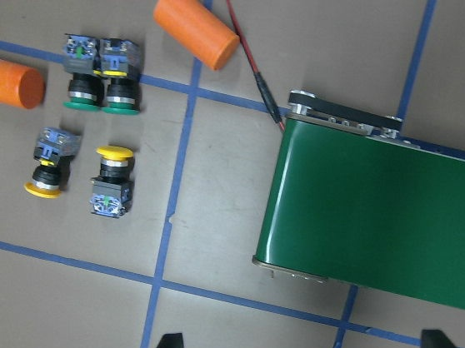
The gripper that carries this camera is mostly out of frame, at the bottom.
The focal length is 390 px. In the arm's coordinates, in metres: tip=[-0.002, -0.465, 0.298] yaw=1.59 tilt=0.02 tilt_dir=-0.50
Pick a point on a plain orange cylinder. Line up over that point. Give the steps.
Plain orange cylinder: at (21, 81)
Spot straight below the gripper: (285, 227)
Offset right in the image: about -0.278 m
Offset up in the image: about 0.159 m
Image right, in the arm's axes = (cos(yaw), sin(yaw)) = (cos(1.59), sin(1.59)) = (-0.019, 1.000)
Image up, in the arm's axes = (-sin(yaw), cos(yaw)) = (-1.000, -0.019)
Move = offset right * image right + offset up * image up = -0.278 * (-0.019, 1.000) + 0.159 * (-1.000, -0.019) = (-0.154, -0.281) m
New position = tip + move = (-0.002, -0.465) + (-0.154, -0.281) = (-0.156, -0.746) m
Length of the move = sqrt((-0.154)^2 + (-0.281)^2) = 0.320 m
Already lined up (within 0.02 m)? 0.320 >= 0.02, so no
